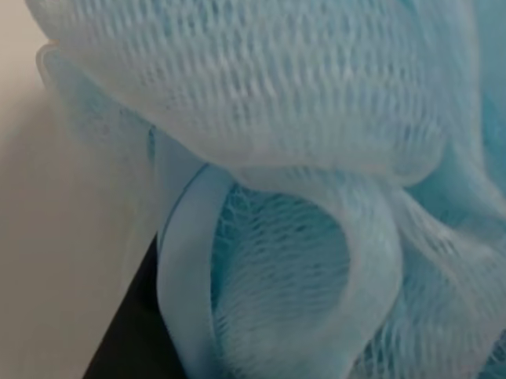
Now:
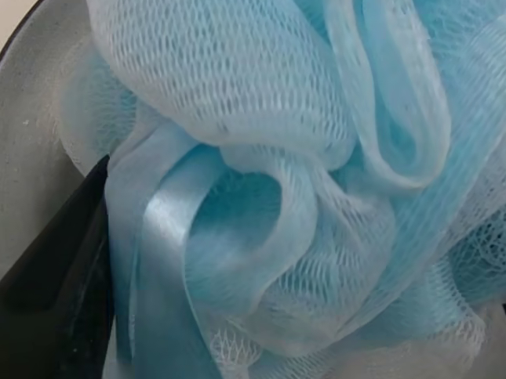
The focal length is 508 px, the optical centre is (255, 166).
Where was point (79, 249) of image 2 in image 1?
on the gripper
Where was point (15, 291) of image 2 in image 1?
on the gripper
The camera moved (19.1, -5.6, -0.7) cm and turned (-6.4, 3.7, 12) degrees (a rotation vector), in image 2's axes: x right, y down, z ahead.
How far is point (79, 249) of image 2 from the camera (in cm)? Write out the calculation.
Same point in image 1: it moves with the camera, so can't triangulate
Depth ≈ 8.3 cm
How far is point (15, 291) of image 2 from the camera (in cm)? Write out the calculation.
Same point in image 1: it moves with the camera, so can't triangulate
Depth ≈ 7.6 cm
